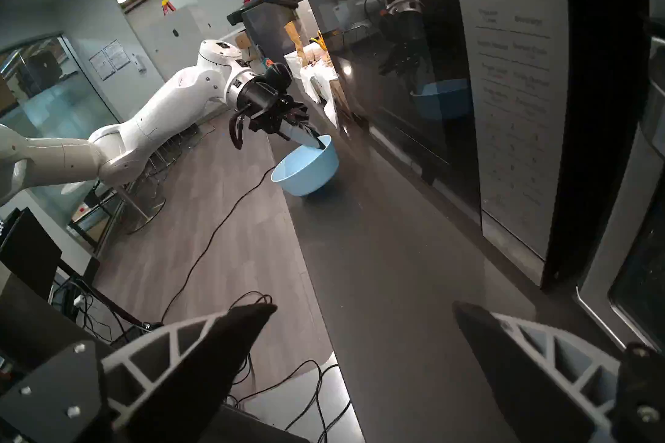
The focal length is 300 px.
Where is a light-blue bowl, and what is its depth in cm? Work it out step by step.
Pixel: (308, 167)
Endpoints: (280, 186), (335, 149)
Size in pixels = √((335 - 280)² + (186 - 149)²) = 66 px
Physical size ≈ 10.7 cm
Depth = focal length × physical size / size in pixels = 300 × 10.7 / 66 = 48.6 cm
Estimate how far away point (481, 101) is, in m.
0.211
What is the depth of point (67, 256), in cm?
225.3
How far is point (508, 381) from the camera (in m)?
0.078
